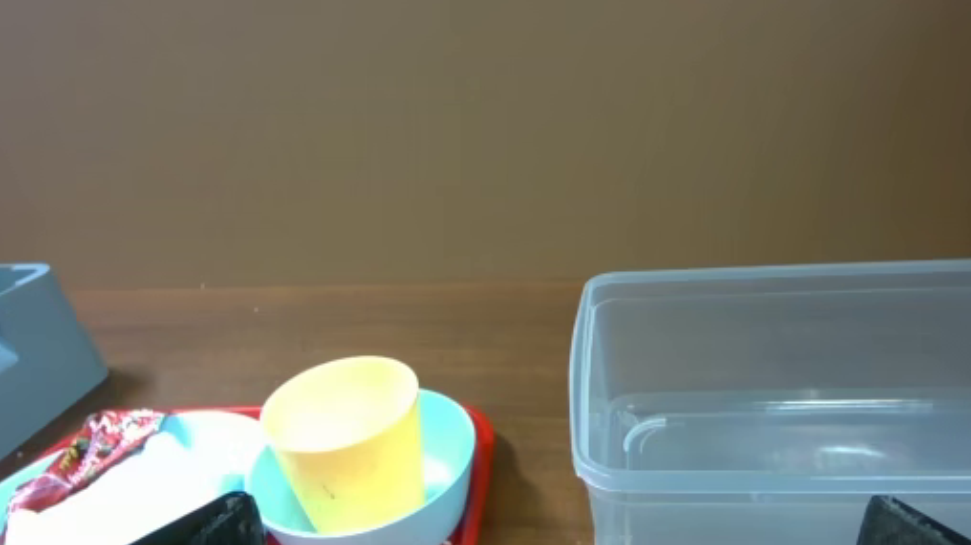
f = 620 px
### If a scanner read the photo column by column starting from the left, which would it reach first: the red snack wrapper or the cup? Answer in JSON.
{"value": "the red snack wrapper"}

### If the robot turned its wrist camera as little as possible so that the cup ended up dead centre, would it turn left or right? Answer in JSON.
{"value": "left"}

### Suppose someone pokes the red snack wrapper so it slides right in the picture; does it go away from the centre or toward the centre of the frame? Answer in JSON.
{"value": "toward the centre"}

